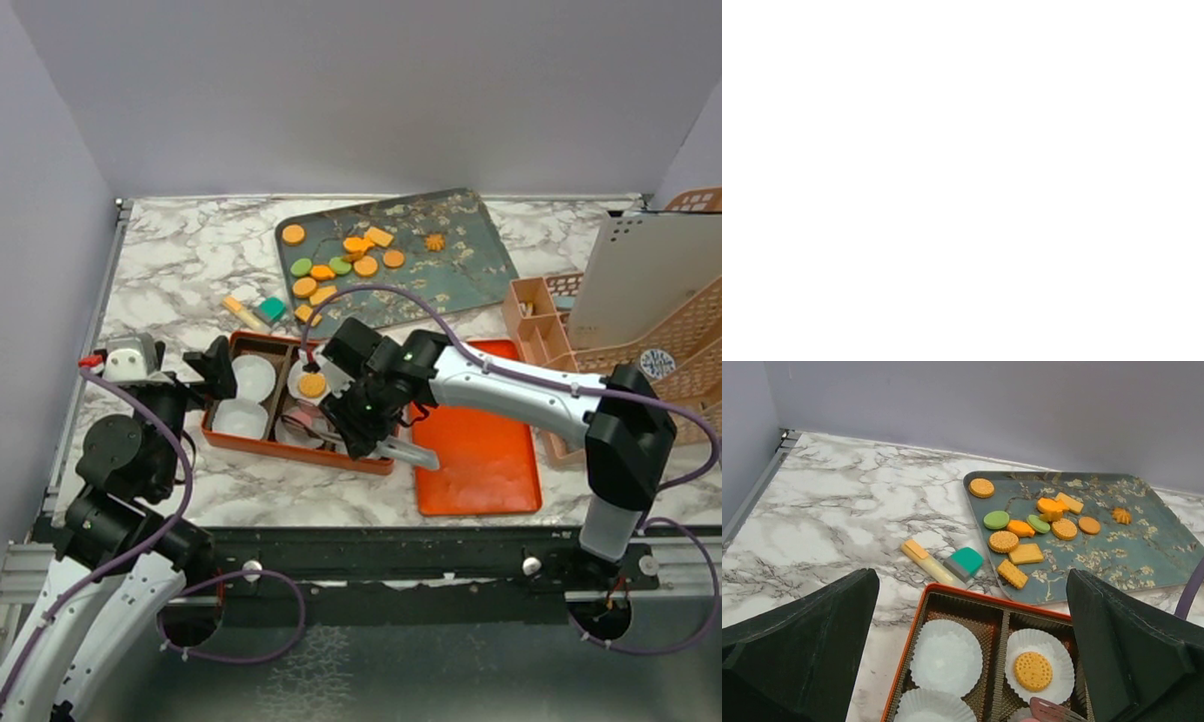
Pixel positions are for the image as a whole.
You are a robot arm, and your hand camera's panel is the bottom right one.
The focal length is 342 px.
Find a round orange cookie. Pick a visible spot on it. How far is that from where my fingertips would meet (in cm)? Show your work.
Where the fingertips would meet: at (971, 578), depth ≈ 14.9 cm
Round orange cookie: at (1033, 670), depth ≈ 41.5 cm
Ahead = object depth - fingertip depth = 41.5 - 14.9 = 26.6 cm
Right of the fingertips ≈ 6.4 cm
Down from the fingertips ≈ 14.7 cm
Distance = √(ahead² + right² + down²) = √(26.6² + 6.4² + 14.7²) = 31.1 cm
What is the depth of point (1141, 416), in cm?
70.1
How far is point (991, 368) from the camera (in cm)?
61.9
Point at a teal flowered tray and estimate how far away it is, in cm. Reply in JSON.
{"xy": [1140, 566], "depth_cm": 60.7}
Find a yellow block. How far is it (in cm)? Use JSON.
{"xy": [927, 561], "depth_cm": 50.1}
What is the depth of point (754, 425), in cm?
57.9
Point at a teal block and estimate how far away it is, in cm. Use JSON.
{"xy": [967, 559], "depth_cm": 51.2}
